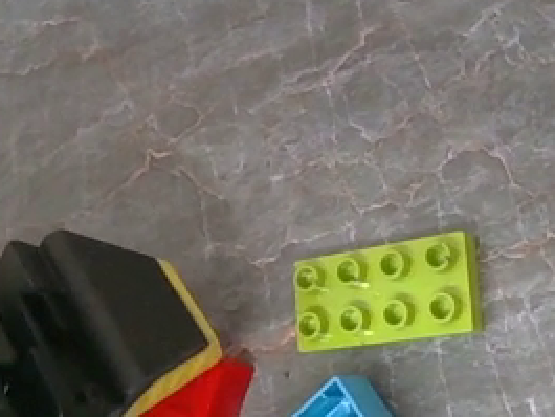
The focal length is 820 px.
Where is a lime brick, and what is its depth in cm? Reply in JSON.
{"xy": [388, 288], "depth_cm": 26.6}
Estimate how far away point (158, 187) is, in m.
0.334
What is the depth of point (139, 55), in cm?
35.1
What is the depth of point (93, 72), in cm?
36.4
